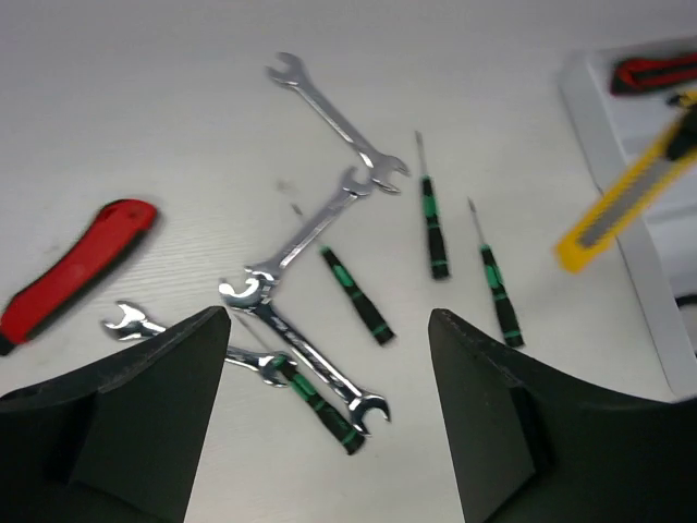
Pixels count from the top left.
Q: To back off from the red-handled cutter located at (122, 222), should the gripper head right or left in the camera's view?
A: right
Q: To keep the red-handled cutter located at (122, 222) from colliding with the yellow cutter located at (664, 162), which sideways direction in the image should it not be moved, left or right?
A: right
